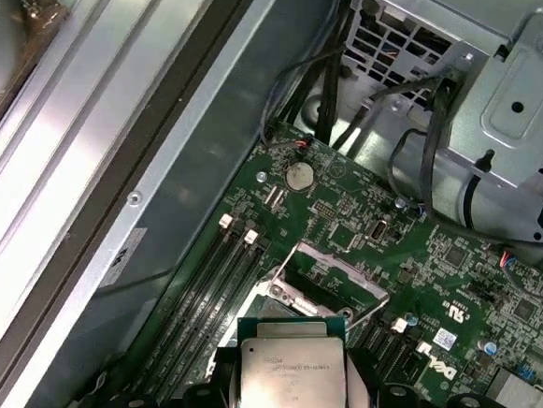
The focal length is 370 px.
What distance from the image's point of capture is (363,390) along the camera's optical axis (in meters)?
0.120

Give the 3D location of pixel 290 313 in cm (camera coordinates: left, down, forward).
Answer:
(-1.3, 7.7, 26.0)

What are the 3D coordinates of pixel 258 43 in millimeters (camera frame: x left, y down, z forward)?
(6, -74, 169)

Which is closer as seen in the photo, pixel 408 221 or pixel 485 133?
pixel 485 133

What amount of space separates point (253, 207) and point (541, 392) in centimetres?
22.9

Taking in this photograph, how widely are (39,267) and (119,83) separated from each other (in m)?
0.168

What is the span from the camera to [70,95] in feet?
1.014

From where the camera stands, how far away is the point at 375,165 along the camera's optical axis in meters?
0.282

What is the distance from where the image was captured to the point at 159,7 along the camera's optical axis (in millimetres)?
310

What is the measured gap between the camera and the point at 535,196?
0.904 feet

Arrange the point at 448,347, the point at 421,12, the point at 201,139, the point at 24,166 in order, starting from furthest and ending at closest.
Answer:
the point at 24,166, the point at 448,347, the point at 421,12, the point at 201,139

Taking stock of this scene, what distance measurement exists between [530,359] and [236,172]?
0.793 ft

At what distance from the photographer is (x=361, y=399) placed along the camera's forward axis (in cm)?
12.1

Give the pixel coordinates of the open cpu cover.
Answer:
[336,268]

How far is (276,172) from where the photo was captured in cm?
27.1

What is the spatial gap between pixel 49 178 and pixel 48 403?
18.6 centimetres

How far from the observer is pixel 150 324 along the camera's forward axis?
10.47 inches
